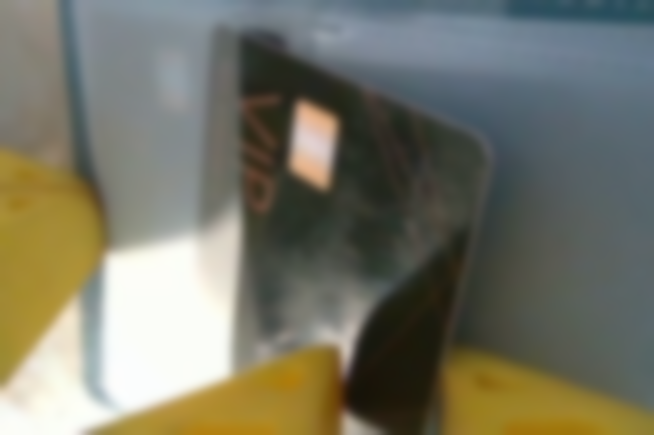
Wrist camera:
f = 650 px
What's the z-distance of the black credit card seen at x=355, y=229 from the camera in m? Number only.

0.096

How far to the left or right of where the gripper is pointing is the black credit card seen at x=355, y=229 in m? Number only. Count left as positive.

0.005

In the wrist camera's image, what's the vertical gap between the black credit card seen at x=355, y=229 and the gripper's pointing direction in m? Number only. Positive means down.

-0.018

